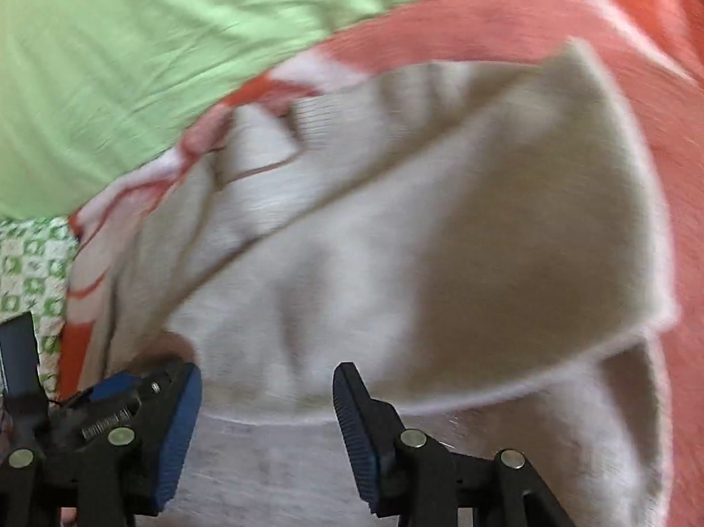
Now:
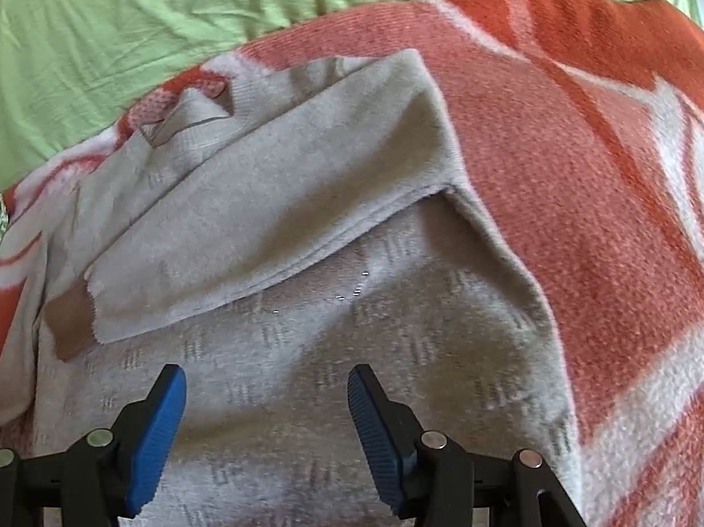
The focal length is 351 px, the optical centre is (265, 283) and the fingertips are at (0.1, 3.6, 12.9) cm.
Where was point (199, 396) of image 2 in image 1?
out of view
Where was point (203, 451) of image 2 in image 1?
out of view
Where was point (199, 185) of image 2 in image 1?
[267, 258]
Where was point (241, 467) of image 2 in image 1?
out of view
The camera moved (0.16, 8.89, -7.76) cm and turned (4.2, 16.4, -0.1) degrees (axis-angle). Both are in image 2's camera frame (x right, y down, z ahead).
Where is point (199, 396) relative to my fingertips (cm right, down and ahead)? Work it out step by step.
Match in image 1: out of view, so can't triangulate
Depth by eye ≈ 24.6 cm
Right of the camera ≈ -4.9 cm
Down from the camera ≈ 8.3 cm
From the fingertips = (right, down, depth) - fingertips = (-4.9, 8.3, 24.6) - (0.1, 3.6, 12.9) = (-5.0, 4.7, 11.7) cm
Is that point where the fingertips would close? no
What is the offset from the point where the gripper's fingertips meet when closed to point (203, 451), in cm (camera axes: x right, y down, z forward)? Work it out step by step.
Match in image 1: out of view, so can't triangulate
Depth by eye ≈ 20.6 cm
Right of the camera ≈ -4.1 cm
Down from the camera ≈ 11.0 cm
From the fingertips = (right, down, depth) - fingertips = (-4.1, 11.0, 20.6) - (0.1, 3.6, 12.9) = (-4.2, 7.4, 7.7) cm
Is that point where the fingertips would close? no
